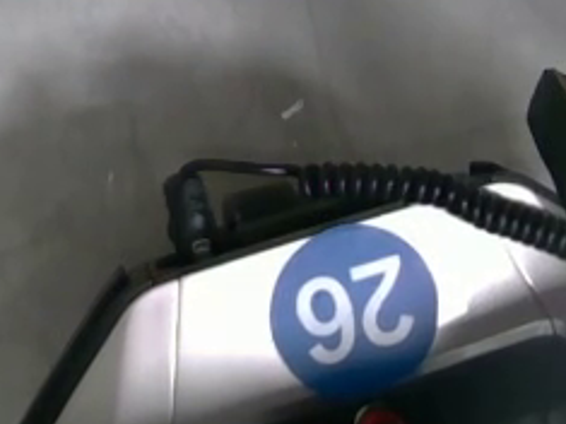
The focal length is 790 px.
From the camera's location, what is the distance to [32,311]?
26.29 inches

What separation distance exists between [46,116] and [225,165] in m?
0.236

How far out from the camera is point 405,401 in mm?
477

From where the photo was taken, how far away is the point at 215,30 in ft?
2.193

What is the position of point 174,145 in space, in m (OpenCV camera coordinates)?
(-0.095, -0.058, 0.676)

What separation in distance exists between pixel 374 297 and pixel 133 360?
14.1 cm

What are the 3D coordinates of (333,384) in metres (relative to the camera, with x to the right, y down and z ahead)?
(0.027, 0.097, 0.463)

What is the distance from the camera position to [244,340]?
0.445 m

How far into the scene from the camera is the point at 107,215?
670 millimetres

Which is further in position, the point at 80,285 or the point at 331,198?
the point at 80,285

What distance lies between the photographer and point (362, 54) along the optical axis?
2.343ft

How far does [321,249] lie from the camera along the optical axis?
448mm

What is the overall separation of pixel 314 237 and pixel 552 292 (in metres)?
0.153

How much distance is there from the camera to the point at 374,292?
18.16 inches

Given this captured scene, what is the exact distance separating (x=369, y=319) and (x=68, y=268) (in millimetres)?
312

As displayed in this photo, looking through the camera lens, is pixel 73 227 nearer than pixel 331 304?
No

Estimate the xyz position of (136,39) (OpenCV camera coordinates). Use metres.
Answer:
(-0.125, -0.147, 0.648)

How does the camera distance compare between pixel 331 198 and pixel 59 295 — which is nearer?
pixel 331 198

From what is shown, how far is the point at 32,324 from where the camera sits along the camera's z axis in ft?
2.196

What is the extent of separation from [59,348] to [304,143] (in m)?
0.283

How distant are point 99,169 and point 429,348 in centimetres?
32.4
